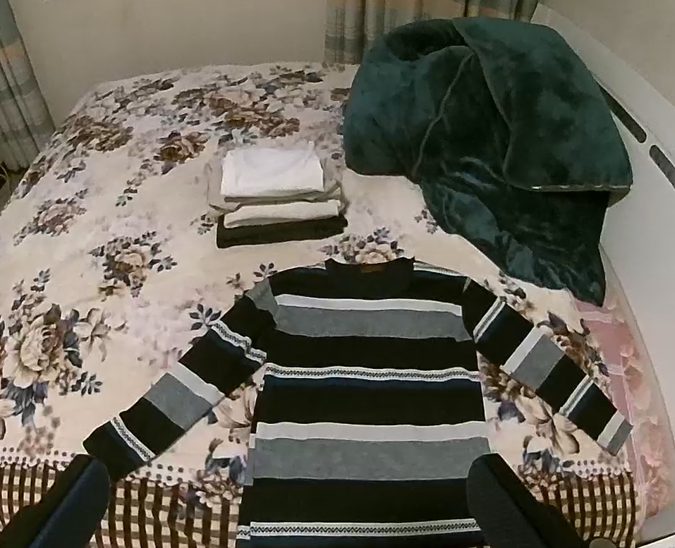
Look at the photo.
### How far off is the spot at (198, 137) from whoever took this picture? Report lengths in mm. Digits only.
1234

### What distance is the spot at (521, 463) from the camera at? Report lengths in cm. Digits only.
66.6

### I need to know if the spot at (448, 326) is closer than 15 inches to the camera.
no

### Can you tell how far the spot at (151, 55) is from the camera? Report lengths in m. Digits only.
1.684

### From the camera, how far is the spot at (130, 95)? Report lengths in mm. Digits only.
1452

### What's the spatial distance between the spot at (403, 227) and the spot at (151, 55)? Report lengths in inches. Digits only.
59.5

